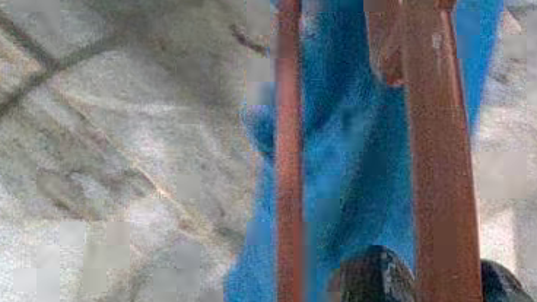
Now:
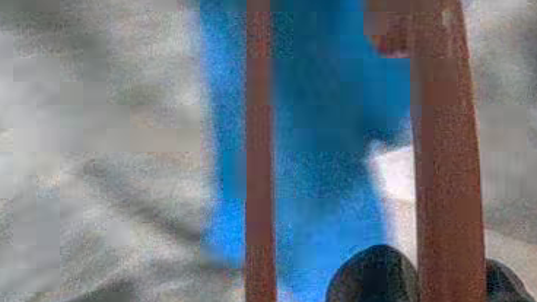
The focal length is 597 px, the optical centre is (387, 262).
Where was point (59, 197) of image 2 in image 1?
[194, 252]
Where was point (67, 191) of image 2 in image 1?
[202, 248]
